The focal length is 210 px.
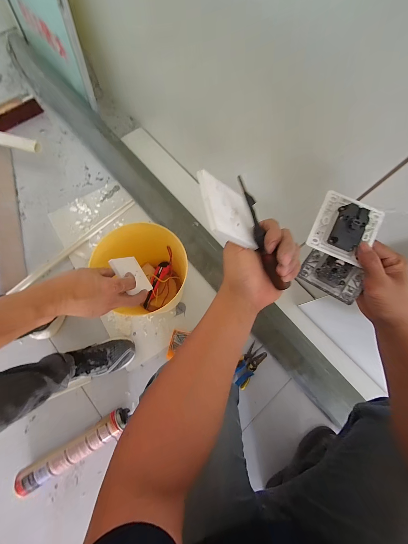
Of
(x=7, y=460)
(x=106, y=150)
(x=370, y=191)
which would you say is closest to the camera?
(x=370, y=191)

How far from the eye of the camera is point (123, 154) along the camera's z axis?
29.74 inches

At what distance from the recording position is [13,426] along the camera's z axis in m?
0.596

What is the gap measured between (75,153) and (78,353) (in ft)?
2.594

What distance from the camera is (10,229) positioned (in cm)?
76.9

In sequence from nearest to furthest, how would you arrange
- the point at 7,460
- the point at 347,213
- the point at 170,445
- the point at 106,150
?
the point at 170,445
the point at 347,213
the point at 7,460
the point at 106,150

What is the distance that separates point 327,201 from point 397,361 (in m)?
0.245

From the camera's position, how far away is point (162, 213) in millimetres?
788

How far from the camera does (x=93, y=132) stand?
801 millimetres

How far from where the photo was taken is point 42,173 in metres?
0.836

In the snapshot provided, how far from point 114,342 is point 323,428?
67.2cm

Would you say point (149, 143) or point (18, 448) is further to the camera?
point (149, 143)

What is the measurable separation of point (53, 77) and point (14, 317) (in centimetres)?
104.6

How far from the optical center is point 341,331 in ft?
2.089

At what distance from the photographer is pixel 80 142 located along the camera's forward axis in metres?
0.856

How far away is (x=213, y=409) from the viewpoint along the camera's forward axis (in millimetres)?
244

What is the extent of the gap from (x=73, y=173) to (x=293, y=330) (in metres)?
1.011

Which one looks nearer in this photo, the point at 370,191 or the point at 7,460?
the point at 370,191

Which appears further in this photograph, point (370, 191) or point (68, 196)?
point (68, 196)

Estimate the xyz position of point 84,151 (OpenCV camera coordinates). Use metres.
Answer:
(-0.493, -0.499, 0.851)

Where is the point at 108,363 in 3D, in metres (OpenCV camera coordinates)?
(-0.287, 0.276, 0.621)

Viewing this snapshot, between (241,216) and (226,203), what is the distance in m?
0.030

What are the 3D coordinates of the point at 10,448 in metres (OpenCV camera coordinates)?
(-0.555, 0.507, 0.591)
